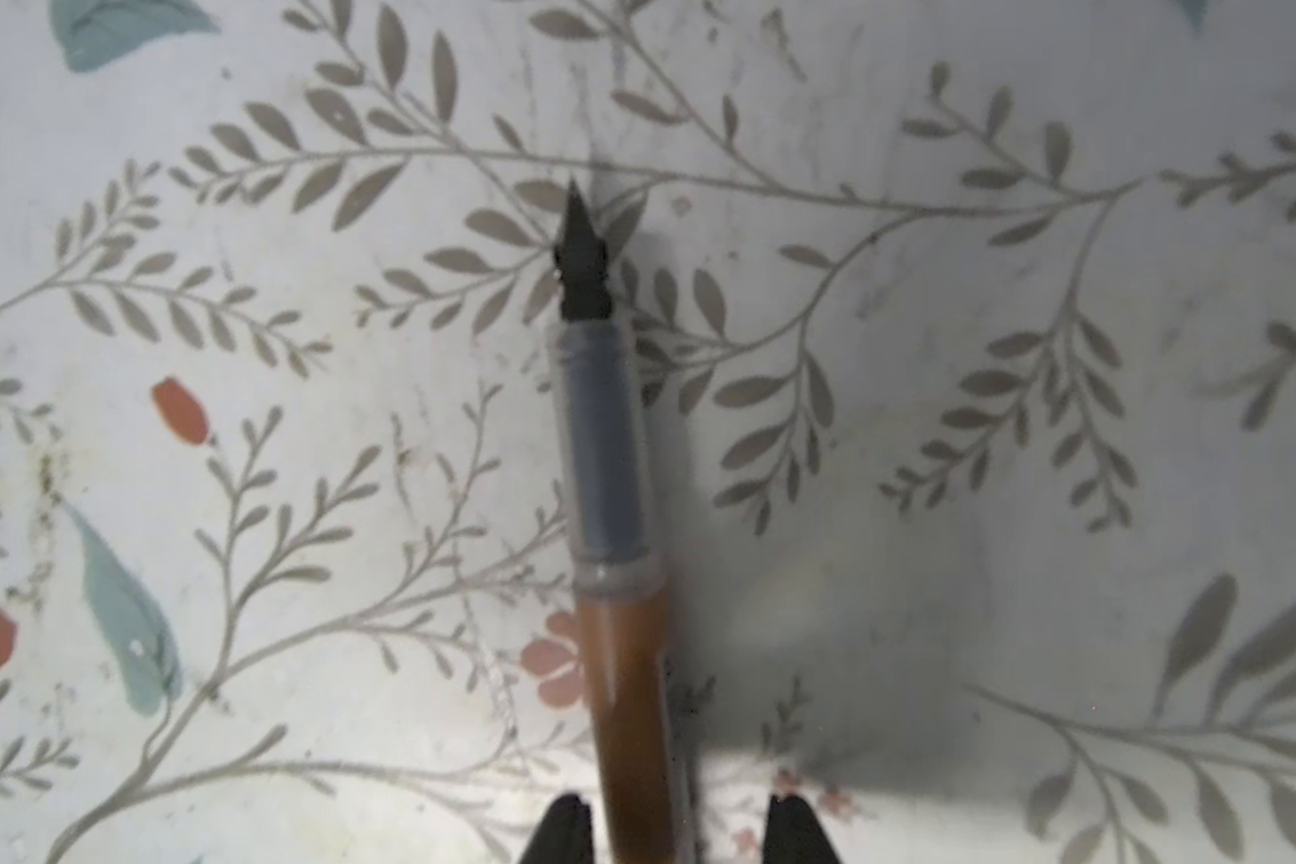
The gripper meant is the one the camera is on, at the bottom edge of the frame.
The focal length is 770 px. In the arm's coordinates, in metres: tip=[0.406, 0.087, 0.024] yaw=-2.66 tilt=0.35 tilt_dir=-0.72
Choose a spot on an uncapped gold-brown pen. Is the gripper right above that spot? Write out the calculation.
Uncapped gold-brown pen: at (622, 682)
Going straight down, the gripper lands at: (703, 795)
Offset right in the picture ≈ -0.010 m
Offset up in the picture ≈ 0.018 m
Picture right, in the arm's axes = (cos(yaw), sin(yaw)) = (cos(-2.66), sin(-2.66)) = (-0.886, -0.463)
Picture up, in the arm's axes = (-sin(yaw), cos(yaw)) = (0.463, -0.886)
Move = offset right · picture right + offset up · picture up = -0.010 · (-0.886, -0.463) + 0.018 · (0.463, -0.886) = (0.017, -0.011) m
Target = tip + move = (0.406, 0.087) + (0.017, -0.011) = (0.423, 0.076) m
Length of the move = √(0.017² + (-0.011)²) = 0.02025 m
Lined up (within 0.02 m)? 0.02025 ≥ 0.02, so no
